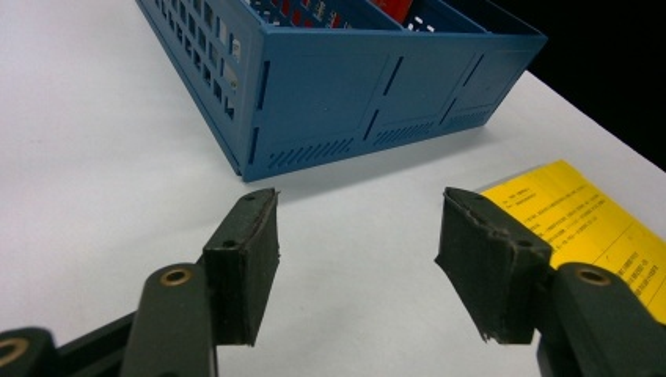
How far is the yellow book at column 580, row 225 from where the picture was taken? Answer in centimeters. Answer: 23.2 centimeters or so.
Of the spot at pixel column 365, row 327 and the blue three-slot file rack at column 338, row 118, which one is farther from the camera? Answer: That would be the blue three-slot file rack at column 338, row 118.
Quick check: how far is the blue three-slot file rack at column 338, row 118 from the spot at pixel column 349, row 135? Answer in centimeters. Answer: Around 2.2 centimeters.
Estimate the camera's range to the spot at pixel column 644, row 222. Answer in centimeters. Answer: I'd say 29.8 centimeters.
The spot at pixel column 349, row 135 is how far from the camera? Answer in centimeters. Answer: The depth is 22.0 centimeters.
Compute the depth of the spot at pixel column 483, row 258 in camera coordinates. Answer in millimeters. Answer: I'd estimate 80 millimeters.
